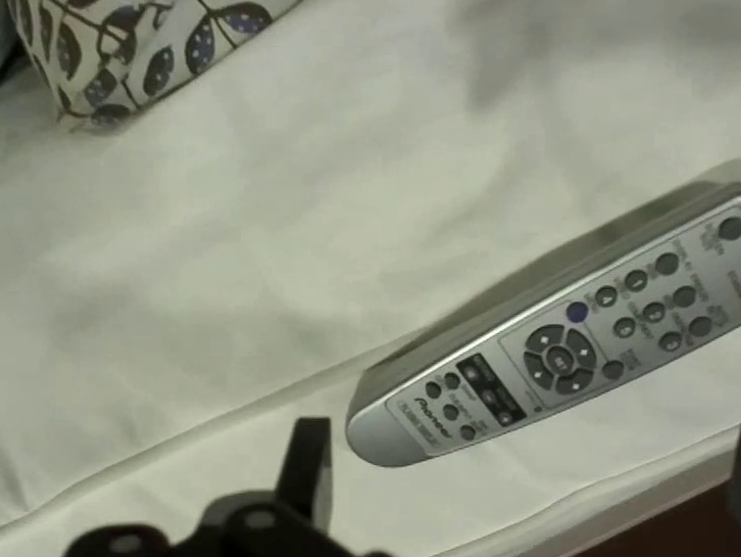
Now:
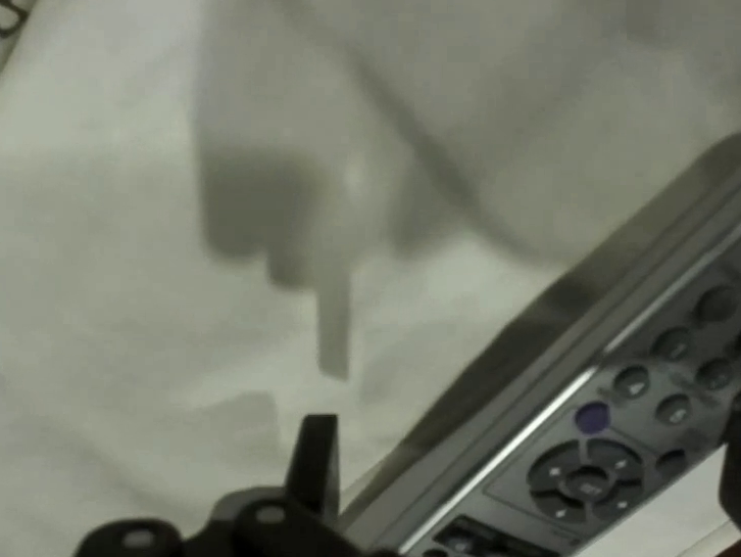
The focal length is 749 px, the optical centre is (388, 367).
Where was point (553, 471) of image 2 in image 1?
[543, 339]
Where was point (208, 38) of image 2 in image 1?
[430, 30]
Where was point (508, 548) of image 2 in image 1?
[497, 391]
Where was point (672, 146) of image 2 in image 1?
[674, 181]
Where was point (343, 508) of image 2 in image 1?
[397, 345]
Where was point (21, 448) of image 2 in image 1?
[207, 238]
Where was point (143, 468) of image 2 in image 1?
[280, 277]
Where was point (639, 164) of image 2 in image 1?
[653, 185]
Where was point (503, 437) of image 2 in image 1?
[522, 308]
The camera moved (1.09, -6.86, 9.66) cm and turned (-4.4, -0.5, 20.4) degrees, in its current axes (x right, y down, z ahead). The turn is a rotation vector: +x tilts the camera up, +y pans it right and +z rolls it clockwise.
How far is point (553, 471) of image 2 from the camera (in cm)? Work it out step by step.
Match in image 1: (543, 339)
Lens distortion: small
With the camera's turn undone = (543, 339) rotated by (4.4, 0.5, -20.4) degrees = (521, 228)
Parallax in y = 228 − 471 = -243 px
Pixels from centre = 228 − 367 = -139 px
Depth = (focal length × move down − pixels from centre × move ahead) / parallax = (749 × (-6.86) − (-139) × 9.66) / (-243) = (-5138.14 − (-1342.74)) / (-243) = -3795.4 / (-243) = 15.6 cm
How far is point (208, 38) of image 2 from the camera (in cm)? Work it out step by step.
Match in image 1: (430, 30)
Lens distortion: small
With the camera's turn undone = (430, 30) rotated by (4.4, 0.5, -20.4) degrees = (303, -35)
Parallax in x = 303 − 208 = 95 px
Pixels from centre = 303 − 388 = -85 px
Depth = (focal length × move right − pixels from centre × move ahead) / parallax = (749 × 1.09 − (-85) × 9.66) / 95 = (816.41 − (-821.1)) / 95 = 1637.51 / 95 = 17.2 cm
